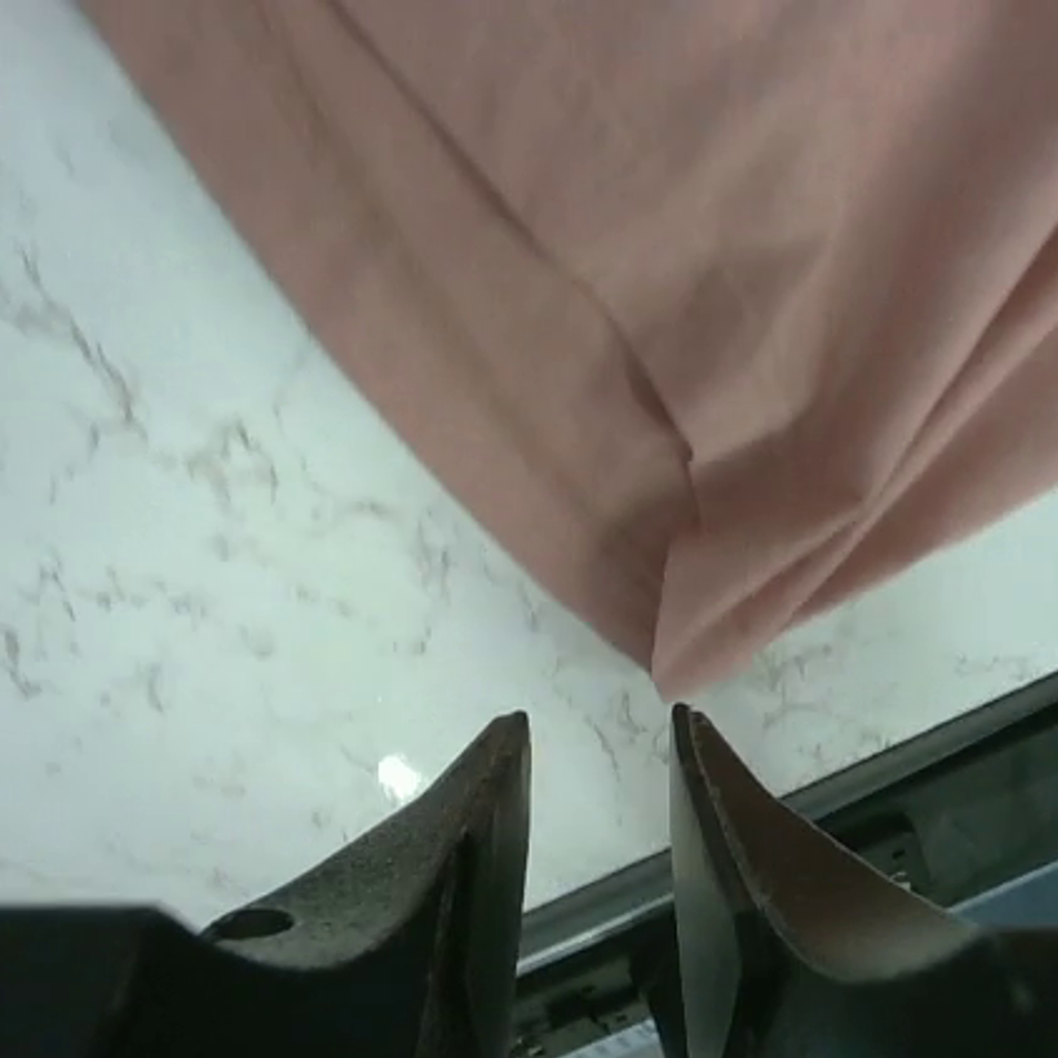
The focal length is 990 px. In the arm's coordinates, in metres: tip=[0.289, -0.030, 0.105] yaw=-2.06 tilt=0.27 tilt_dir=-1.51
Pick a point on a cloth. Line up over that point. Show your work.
Cloth: at (738, 299)
Spot straight below the gripper: (502, 411)
Error right in the picture ≈ 0.054 m
Error up in the picture ≈ 0.020 m
Picture right, in the arm's axes = (cos(yaw), sin(yaw)) = (cos(-2.06), sin(-2.06)) = (-0.470, -0.883)
Picture up, in the arm's axes = (-sin(yaw), cos(yaw)) = (0.883, -0.470)
Move = error right × picture right + error up × picture up = 0.054 × (-0.470, -0.883) + 0.020 × (0.883, -0.470) = (-0.008, -0.057) m
Goal = tip + move = (0.289, -0.030) + (-0.008, -0.057) = (0.281, -0.087) m
Distance to move = √((-0.008)² + (-0.057)²) = 0.058 m
Lined up already (within 0.02 m)? 0.058 ≥ 0.02, so no
